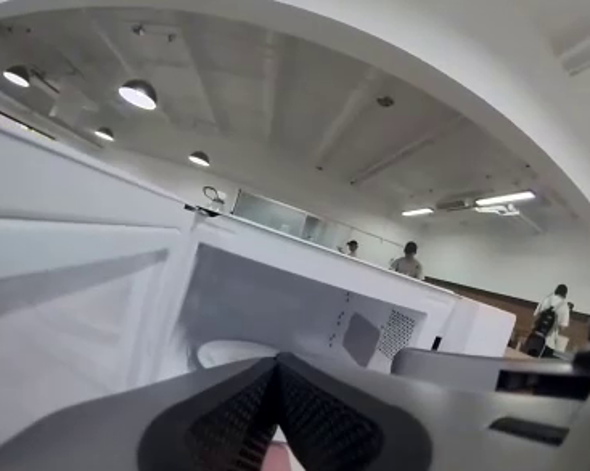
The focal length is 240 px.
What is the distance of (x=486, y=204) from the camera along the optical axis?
145.80 inches

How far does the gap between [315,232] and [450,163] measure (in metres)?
2.908

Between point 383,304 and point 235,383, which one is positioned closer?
point 235,383

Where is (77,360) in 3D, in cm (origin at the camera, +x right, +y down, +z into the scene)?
(-11.3, 6.7, 9.0)

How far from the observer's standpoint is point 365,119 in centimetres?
318.8

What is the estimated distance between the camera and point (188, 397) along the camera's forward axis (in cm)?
6.4

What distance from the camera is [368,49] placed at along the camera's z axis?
42.54 inches

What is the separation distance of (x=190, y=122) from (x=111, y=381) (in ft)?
17.724

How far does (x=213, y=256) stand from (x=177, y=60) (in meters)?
3.710

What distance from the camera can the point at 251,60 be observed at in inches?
104.83

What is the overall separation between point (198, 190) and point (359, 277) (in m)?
4.937

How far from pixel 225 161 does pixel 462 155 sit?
4225 mm

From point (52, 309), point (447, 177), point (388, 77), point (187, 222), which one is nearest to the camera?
point (52, 309)

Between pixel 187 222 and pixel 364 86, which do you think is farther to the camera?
pixel 364 86

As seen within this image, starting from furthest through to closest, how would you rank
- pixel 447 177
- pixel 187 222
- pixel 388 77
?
pixel 447 177, pixel 388 77, pixel 187 222

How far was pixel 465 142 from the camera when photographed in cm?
279.9

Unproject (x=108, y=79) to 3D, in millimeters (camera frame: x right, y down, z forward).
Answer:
(-3068, -2687, 2982)

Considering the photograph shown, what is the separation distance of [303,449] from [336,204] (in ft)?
17.587

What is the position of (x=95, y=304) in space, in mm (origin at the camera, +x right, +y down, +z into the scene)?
(-104, 37, 100)

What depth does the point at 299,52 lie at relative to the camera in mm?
2379

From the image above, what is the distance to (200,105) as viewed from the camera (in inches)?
149.00

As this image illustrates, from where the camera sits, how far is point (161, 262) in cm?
16.6

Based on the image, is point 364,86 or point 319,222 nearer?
point 364,86
